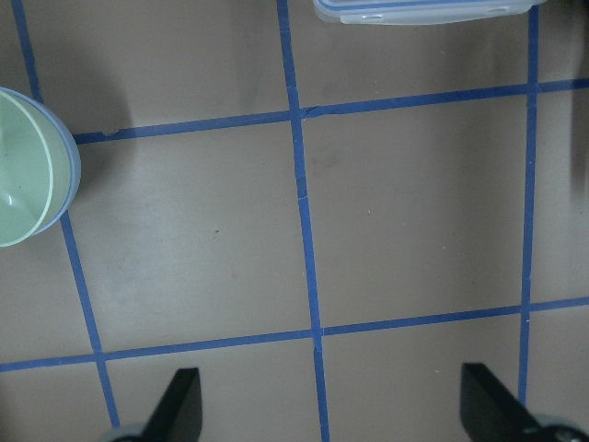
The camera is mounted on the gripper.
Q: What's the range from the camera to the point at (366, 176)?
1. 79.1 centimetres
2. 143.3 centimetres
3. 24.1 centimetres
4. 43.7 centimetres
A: 4
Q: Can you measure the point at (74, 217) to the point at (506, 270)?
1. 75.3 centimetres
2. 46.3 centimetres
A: 2
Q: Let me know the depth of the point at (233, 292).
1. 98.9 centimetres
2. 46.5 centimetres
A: 2
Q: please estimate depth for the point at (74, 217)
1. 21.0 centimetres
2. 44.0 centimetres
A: 2
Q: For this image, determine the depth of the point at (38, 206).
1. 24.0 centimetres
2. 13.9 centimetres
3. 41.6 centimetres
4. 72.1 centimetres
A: 3
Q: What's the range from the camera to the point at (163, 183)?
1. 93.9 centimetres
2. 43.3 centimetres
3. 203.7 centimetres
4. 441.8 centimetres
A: 2
